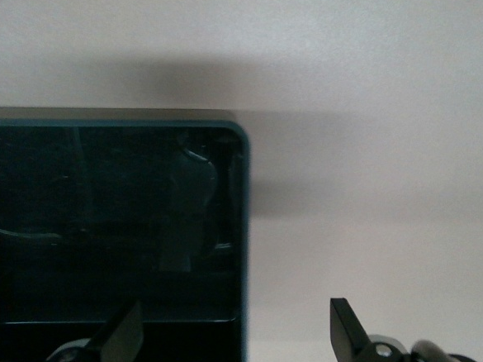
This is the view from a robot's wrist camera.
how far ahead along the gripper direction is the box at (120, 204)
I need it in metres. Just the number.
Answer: 0.132
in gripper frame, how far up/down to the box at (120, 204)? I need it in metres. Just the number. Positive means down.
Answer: -0.029
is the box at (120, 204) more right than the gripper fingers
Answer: No
